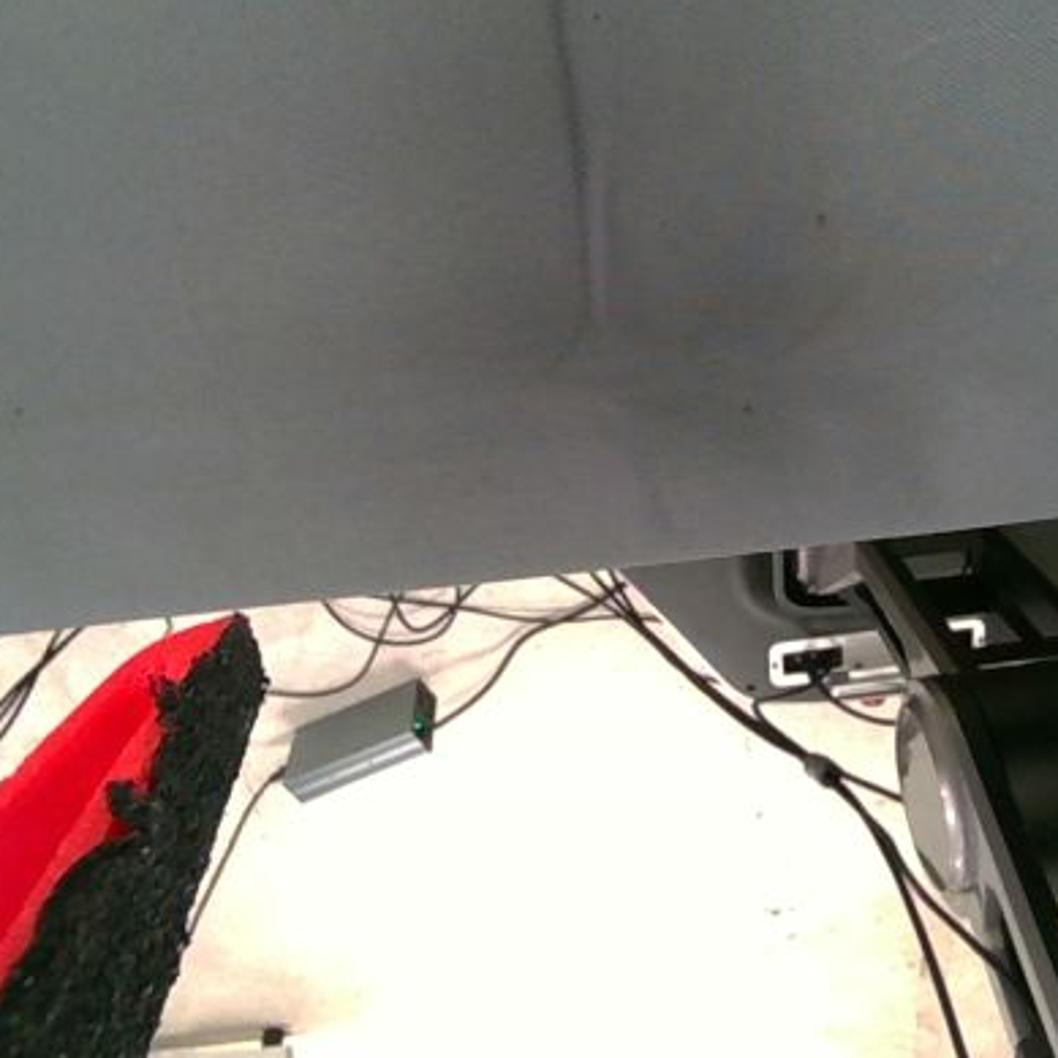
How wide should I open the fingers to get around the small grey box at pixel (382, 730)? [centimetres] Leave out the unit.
9.0
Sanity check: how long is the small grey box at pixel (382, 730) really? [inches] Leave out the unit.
8.6
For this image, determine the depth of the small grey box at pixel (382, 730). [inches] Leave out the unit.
55.1
